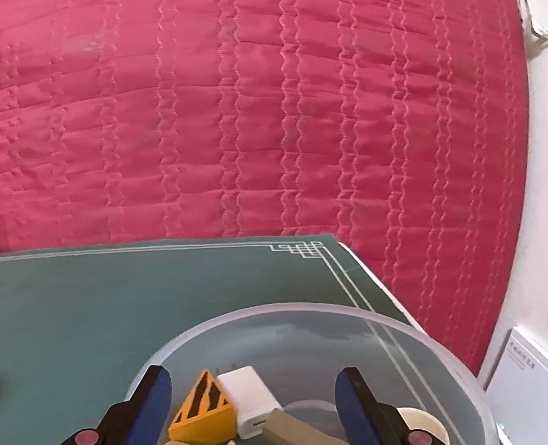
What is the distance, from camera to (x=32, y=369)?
0.213 m

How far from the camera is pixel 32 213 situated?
491mm

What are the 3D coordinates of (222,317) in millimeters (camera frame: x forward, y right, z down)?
(249, -40, 73)

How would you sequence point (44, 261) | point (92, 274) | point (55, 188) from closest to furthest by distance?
1. point (92, 274)
2. point (44, 261)
3. point (55, 188)

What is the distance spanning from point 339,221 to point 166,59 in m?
0.403

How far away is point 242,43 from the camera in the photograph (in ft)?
1.623

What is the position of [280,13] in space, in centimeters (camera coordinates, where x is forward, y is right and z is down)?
(49.3, 1.7, -36.1)

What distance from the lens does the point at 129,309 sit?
1.055 feet

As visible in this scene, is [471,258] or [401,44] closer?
[401,44]

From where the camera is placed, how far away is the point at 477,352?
28.53 inches

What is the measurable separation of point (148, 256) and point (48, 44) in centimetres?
43.7

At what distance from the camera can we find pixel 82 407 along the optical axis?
0.184 meters

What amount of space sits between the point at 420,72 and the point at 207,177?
1.429 ft

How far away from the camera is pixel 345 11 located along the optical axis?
0.501m

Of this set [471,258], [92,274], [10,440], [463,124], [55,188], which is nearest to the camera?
[10,440]

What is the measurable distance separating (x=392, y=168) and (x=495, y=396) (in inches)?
26.71

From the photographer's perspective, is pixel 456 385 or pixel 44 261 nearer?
pixel 456 385

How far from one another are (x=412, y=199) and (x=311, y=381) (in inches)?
18.36

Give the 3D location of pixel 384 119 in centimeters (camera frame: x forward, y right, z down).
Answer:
(55.5, 19.5, -18.9)

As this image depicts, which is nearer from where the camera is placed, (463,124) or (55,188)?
(55,188)

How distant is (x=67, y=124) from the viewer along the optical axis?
1.567 ft

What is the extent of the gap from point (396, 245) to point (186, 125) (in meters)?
0.429

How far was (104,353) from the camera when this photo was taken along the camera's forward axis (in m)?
0.248
